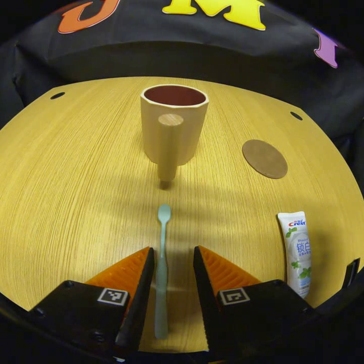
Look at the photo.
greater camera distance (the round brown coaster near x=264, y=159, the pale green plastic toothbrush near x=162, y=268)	the round brown coaster
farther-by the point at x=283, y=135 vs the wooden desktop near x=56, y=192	13.5 cm
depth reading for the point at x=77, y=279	10.7 cm
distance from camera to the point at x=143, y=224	15.6 cm
